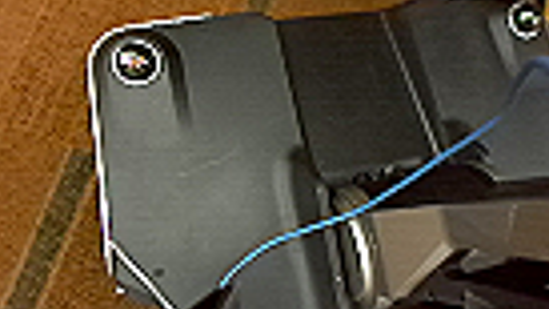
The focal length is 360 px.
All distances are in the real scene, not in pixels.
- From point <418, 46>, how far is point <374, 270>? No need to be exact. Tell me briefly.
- Straight-line distance, point <418, 46> to point <374, 270>: 12 in.
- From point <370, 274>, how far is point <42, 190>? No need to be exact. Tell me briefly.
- Straight-line distance, point <370, 274> to point <42, 190>: 24 in.
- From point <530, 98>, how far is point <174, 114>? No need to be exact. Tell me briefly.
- Straight-line distance, point <530, 98> to point <174, 114>: 19 in.
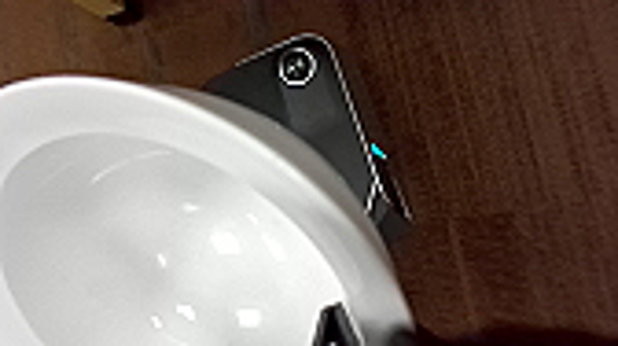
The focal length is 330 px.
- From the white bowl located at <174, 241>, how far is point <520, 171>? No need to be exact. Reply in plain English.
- Straight-line distance, the white bowl located at <174, 241> to point <520, 171>: 28 in.
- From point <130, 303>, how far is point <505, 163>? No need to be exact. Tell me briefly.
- Straight-line distance, point <130, 303> to point <505, 163>: 28 in.
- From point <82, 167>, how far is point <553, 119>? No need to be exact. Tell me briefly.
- Straight-line distance, point <82, 167> to point <553, 119>: 30 in.
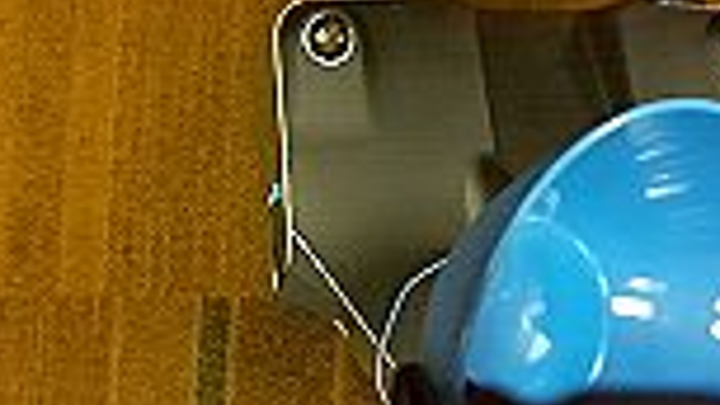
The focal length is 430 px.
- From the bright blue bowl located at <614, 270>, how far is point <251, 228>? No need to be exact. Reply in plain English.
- Straight-line distance, the bright blue bowl located at <614, 270> to point <251, 228>: 23 in.
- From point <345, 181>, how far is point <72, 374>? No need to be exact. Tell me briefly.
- Straight-line distance, point <345, 181> to point <72, 374>: 22 in.
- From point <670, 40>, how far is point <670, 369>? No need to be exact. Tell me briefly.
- Straight-line distance, point <670, 40> to point <670, 369>: 21 in.
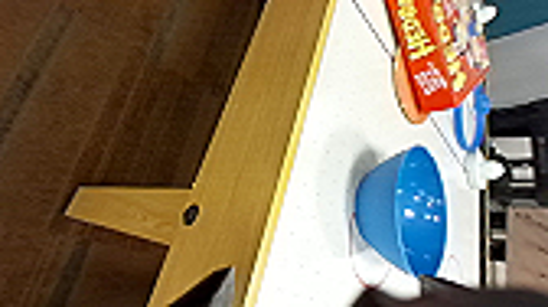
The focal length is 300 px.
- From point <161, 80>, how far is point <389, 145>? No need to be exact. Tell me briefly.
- Straight-line distance, point <161, 80> to point <389, 145>: 33 in.
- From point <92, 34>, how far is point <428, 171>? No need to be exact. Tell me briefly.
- Straight-line distance, point <92, 34> to point <428, 171>: 38 in.
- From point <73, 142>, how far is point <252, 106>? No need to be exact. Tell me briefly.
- Straight-line distance, point <73, 142> to point <252, 106>: 28 in.
